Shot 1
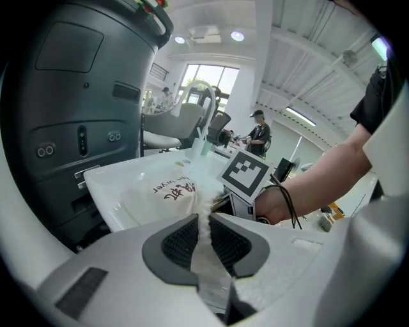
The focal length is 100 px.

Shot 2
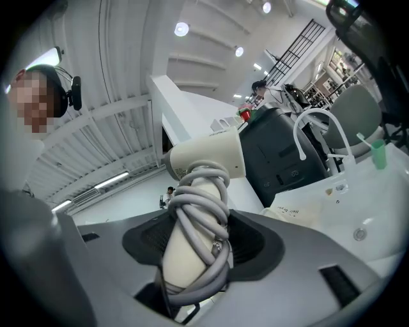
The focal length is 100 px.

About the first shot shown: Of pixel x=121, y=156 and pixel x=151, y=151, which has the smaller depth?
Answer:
pixel x=121, y=156
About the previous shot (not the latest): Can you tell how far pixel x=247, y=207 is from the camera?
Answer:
around 12 cm
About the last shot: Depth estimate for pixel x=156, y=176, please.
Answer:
around 410 cm
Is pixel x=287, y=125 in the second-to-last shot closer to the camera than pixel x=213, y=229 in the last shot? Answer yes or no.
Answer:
no
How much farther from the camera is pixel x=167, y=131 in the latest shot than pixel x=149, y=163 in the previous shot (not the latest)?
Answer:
163 cm
